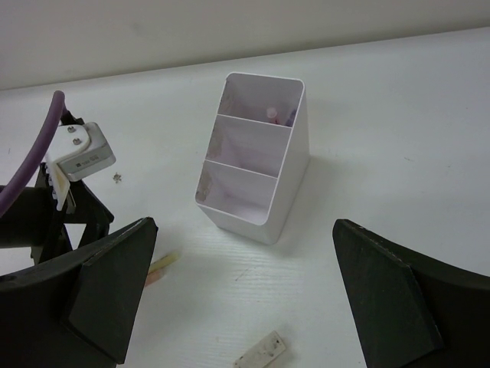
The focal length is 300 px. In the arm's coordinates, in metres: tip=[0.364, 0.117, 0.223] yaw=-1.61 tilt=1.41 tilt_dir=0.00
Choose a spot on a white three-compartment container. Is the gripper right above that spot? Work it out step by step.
White three-compartment container: pixel (257, 156)
Going straight down, the gripper lands at: (293, 304)
Offset right in the image ≈ -0.027 m
Offset up in the image ≈ 0.174 m
Image right, in the arm's axes = (cos(yaw), sin(yaw)) = (cos(-1.61), sin(-1.61)) = (-0.039, -0.999)
Image up, in the arm's axes = (-sin(yaw), cos(yaw)) = (0.999, -0.039)
Move = offset right * image right + offset up * image up = -0.027 * (-0.039, -0.999) + 0.174 * (0.999, -0.039) = (0.175, 0.020) m
Target = tip + move = (0.364, 0.117) + (0.175, 0.020) = (0.539, 0.137) m
Length of the move = sqrt(0.175^2 + 0.020^2) = 0.176 m
Lined up (within 0.02 m)? 0.176 >= 0.02, so no
